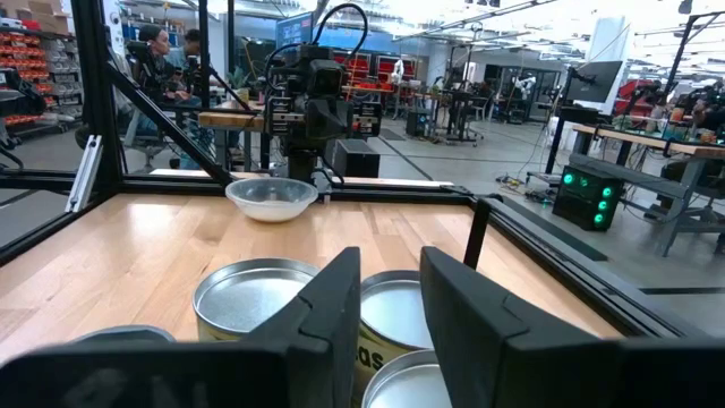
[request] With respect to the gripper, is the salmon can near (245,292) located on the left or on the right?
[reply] Left.
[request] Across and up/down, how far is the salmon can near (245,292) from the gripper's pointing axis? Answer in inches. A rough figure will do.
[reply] Left 3 in and down 2 in.
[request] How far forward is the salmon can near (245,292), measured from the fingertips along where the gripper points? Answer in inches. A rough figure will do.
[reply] 2 in.
